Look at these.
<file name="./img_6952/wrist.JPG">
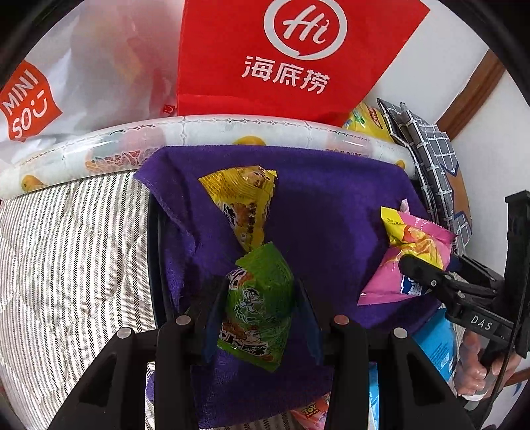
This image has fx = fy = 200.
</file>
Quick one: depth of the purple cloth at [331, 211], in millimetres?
Around 208mm

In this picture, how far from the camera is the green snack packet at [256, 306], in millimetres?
Around 100mm

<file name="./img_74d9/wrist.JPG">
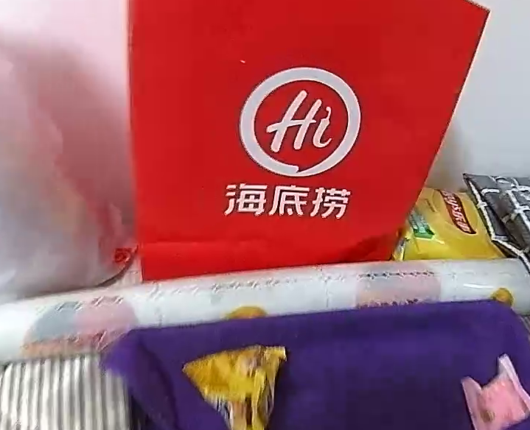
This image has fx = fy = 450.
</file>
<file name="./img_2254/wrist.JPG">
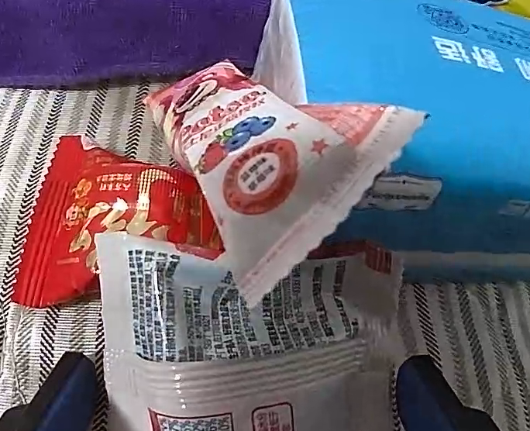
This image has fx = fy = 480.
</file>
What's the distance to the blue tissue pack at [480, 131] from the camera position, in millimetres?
Around 102mm

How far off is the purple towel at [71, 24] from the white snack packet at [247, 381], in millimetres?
Around 132mm

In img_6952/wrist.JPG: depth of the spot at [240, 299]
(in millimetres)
Around 101mm

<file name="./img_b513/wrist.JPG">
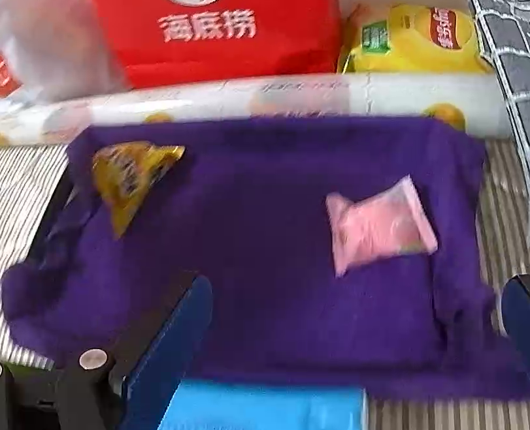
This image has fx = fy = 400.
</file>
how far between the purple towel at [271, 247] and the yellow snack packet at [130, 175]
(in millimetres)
Around 127mm

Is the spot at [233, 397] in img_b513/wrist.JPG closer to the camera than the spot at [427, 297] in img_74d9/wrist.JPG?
Yep

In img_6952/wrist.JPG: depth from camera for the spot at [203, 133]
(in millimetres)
Around 157mm

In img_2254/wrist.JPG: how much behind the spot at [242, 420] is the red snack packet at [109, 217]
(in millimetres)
Around 25mm

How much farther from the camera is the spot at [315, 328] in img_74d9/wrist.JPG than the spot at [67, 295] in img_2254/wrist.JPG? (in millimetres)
209mm

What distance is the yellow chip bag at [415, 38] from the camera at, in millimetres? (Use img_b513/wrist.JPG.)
Around 337mm

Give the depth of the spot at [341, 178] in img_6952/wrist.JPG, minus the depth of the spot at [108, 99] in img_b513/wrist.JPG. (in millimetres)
-137mm

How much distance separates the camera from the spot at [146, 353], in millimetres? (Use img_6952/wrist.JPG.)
Around 61mm

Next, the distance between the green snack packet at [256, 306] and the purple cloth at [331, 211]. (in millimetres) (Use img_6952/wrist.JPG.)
Around 146mm

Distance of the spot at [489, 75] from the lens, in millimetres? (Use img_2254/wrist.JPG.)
Around 113mm

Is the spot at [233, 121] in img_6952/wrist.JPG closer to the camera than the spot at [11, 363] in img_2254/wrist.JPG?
Nope

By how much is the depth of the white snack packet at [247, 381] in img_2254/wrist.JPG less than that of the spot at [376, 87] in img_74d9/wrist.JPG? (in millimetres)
206mm

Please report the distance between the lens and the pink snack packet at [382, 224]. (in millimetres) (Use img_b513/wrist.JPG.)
Around 259mm

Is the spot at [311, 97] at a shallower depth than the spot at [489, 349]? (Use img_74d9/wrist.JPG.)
Yep

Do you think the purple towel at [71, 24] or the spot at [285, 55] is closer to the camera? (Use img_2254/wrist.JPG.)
The spot at [285, 55]

